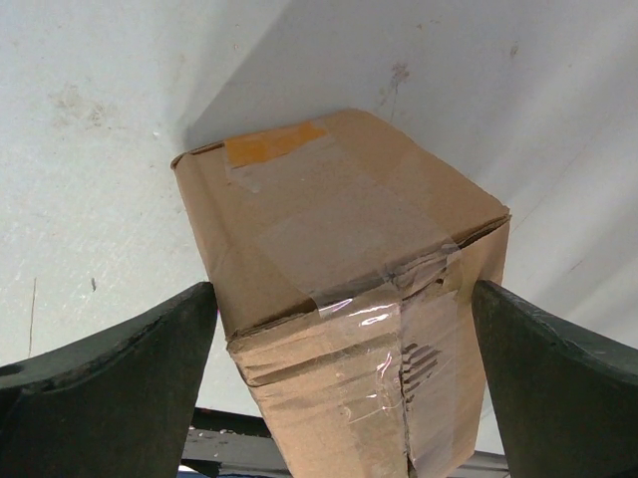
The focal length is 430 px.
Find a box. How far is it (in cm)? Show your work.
Location: (351, 236)
Edge pixels: (227, 340), (504, 257)
Span in pixels = sqrt((504 - 227)**2 + (340 - 257)**2) = 289 px
Physical span ~ 9.4 cm
Depth = focal length * physical span / span in pixels = 430 * 9.4 / 289 = 14.0 cm
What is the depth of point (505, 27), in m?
0.227
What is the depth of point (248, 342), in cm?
11.9
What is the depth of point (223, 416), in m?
0.343
